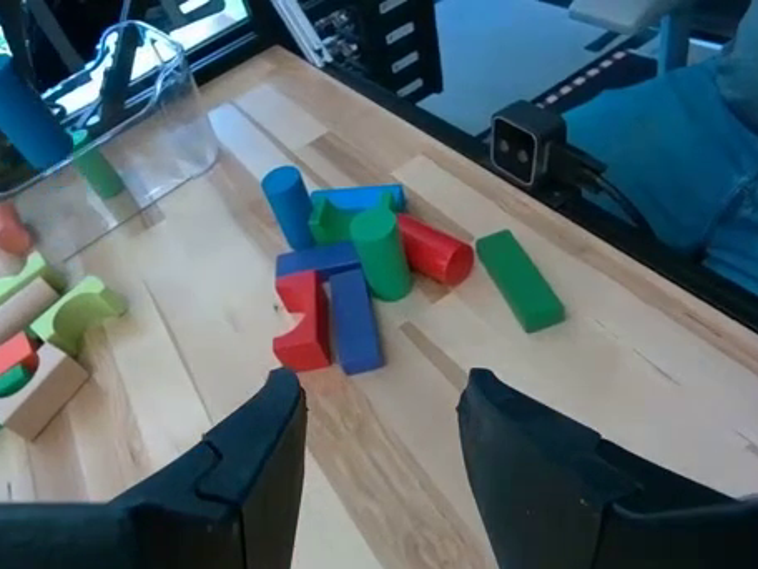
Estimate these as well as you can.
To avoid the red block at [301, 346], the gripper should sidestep right.
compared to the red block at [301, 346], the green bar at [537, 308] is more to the right in this shot.
